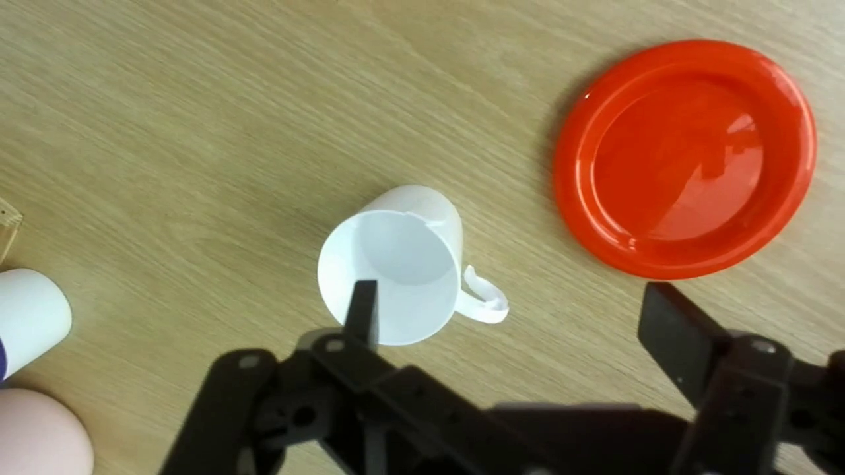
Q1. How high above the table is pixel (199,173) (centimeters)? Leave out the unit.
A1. 0.0

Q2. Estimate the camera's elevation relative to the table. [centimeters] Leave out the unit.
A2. 29.9

